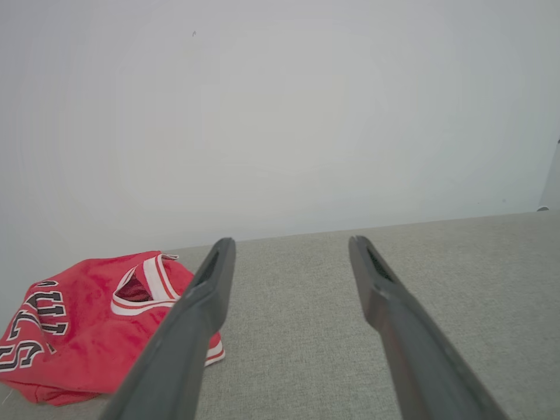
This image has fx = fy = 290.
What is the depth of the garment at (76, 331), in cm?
29.5
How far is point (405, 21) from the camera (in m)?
0.51
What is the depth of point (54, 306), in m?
0.28
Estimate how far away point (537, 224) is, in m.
0.42
